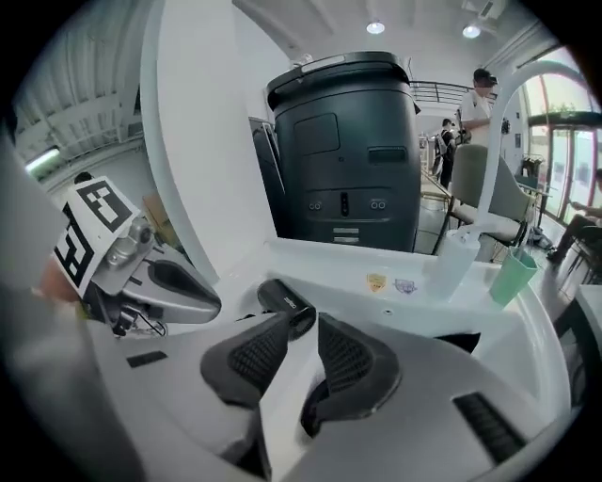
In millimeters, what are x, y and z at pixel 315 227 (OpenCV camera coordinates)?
(47, -56, 585)

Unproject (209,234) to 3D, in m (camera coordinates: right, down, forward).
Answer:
(-0.213, -0.013, 0.284)

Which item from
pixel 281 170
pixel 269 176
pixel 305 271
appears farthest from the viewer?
pixel 269 176

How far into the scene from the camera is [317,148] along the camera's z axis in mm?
432

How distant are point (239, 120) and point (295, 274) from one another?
0.429 metres

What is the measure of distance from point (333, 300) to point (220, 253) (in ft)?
0.917

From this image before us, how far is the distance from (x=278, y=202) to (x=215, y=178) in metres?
0.412

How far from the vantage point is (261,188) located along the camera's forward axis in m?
0.403

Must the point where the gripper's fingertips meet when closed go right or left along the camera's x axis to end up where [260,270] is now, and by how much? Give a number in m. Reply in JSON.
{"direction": "left", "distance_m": 0.104}

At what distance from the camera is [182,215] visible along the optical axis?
0.250m

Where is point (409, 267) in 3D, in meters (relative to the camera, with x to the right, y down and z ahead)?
(0.214, 0.055, 0.248)

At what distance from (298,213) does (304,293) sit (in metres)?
0.373

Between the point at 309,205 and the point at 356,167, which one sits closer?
the point at 356,167

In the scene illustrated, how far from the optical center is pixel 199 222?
10.31 inches

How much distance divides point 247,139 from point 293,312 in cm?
43.2

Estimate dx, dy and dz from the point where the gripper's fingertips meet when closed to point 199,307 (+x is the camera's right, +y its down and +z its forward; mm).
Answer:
(-100, 16, 12)

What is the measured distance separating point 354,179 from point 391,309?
1.297 feet

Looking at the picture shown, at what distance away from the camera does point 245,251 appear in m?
0.379

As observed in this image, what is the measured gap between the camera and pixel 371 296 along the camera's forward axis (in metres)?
0.234

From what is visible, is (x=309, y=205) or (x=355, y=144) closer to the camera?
(x=355, y=144)

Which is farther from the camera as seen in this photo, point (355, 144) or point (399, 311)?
point (355, 144)

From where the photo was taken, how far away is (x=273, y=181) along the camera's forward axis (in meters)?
0.790

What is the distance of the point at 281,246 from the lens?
15.96 inches

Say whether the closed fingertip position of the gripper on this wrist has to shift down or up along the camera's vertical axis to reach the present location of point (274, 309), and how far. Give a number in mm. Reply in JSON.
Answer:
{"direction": "down", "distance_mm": 61}

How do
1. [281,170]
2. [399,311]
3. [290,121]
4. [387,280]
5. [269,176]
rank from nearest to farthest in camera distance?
[399,311], [387,280], [290,121], [281,170], [269,176]

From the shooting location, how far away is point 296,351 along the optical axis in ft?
0.680

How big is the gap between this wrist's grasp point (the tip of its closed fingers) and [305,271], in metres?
0.213
